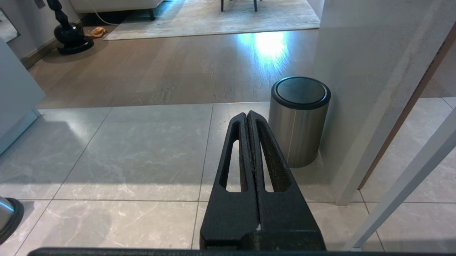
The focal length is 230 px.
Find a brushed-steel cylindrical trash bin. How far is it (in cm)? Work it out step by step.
Position in the image: (300, 93)
Edge pixels: (269, 115), (322, 127)
Apparent span = sqrt((322 - 269)**2 + (127 - 115)**2) = 54 px
Actual span ~ 19.6 cm
Depth = focal length * actual span / apparent span = 230 * 19.6 / 54 = 83.5 cm
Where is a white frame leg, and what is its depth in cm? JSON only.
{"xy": [439, 146], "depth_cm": 31.4}
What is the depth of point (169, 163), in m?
0.991
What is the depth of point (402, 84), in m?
0.464
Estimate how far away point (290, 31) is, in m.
1.851
